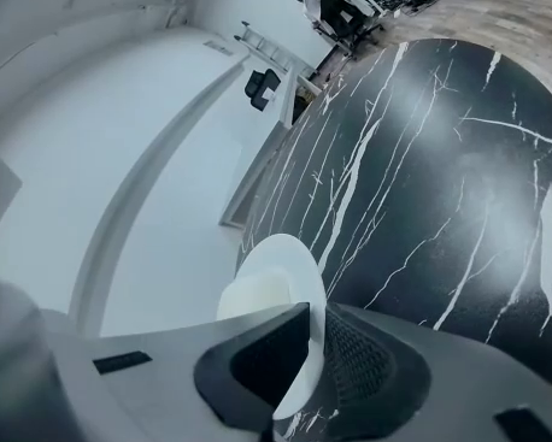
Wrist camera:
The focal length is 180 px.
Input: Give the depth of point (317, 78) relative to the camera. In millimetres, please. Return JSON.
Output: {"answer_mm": 2931}
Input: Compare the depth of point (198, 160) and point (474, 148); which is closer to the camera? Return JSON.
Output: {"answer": "point (474, 148)"}
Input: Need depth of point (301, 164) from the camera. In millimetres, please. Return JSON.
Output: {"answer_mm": 402}
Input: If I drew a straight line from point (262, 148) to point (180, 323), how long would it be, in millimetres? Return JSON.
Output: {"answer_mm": 1113}
